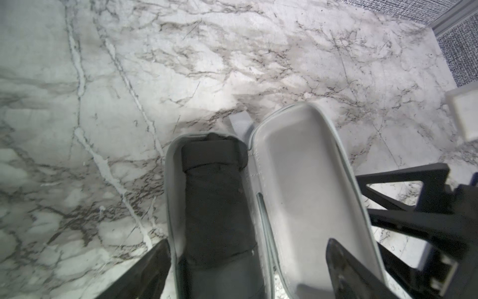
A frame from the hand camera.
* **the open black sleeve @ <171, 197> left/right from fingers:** left 6.9 cm
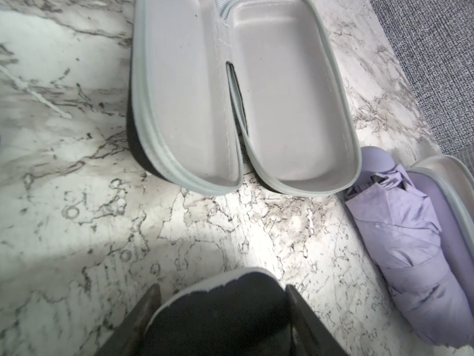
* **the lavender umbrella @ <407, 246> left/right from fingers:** right 15.7 cm
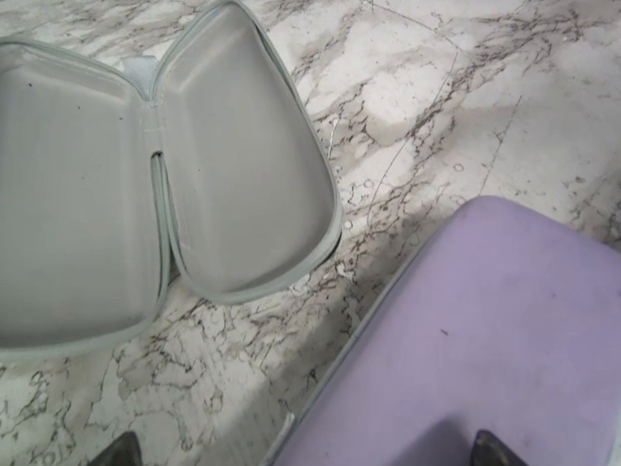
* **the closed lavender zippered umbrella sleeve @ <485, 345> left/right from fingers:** right 5.8 cm
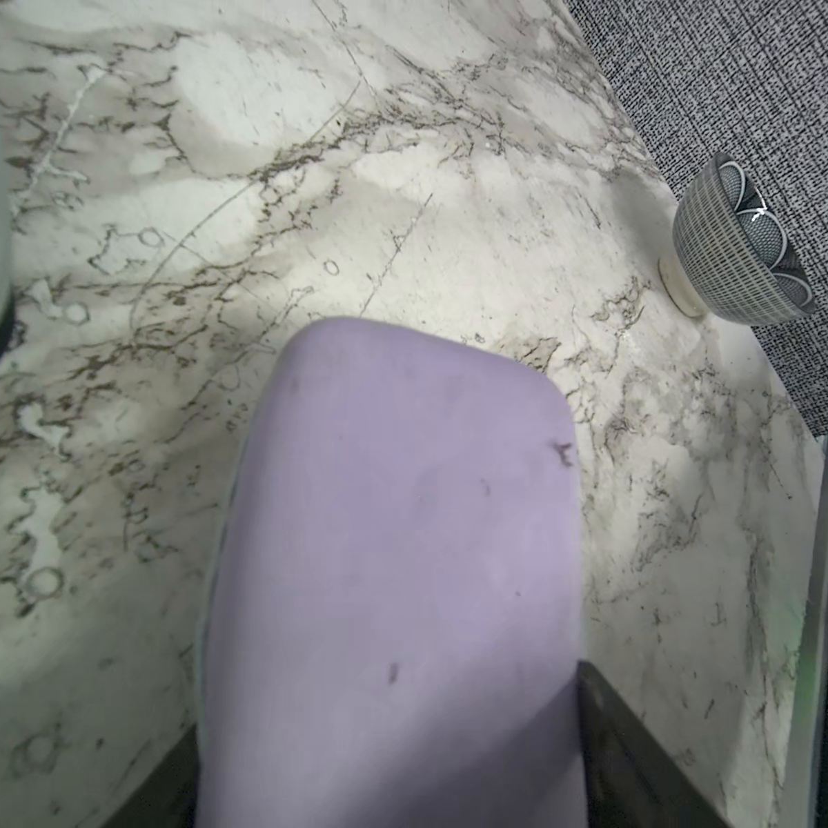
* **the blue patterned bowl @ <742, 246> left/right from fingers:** right 20.3 cm
